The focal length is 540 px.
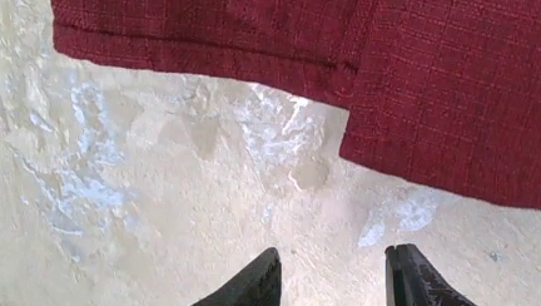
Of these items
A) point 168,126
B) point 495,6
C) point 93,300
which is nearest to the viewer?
point 495,6

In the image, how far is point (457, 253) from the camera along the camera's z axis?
17.0 centimetres

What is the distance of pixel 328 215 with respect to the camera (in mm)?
180

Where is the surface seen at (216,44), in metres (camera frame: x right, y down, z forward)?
(-0.014, -0.029, 0.150)

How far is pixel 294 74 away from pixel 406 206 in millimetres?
56

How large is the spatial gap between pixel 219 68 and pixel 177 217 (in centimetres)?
7.0

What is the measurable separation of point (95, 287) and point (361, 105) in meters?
0.150

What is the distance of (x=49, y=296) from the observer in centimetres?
24.3

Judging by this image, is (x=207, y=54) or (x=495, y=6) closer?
(x=495, y=6)

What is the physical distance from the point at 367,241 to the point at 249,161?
0.156 feet

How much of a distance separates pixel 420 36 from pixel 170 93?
0.281ft

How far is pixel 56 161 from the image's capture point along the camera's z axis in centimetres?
20.8

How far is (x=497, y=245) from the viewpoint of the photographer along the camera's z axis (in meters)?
0.164

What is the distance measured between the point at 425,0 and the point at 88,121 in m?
0.123

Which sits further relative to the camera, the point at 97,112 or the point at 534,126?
the point at 97,112

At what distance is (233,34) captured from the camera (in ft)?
0.488

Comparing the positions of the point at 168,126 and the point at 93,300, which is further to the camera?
the point at 93,300

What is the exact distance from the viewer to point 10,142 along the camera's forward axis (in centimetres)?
21.1

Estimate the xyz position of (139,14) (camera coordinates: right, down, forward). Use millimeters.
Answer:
(-32, -35, 146)

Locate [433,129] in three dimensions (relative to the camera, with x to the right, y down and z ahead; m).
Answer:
(0.041, -0.006, 0.131)

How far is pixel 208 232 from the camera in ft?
0.657

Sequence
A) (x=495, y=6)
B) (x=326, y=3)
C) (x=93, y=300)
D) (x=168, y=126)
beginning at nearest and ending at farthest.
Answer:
(x=495, y=6), (x=326, y=3), (x=168, y=126), (x=93, y=300)

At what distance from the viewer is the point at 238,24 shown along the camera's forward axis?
5.81 inches
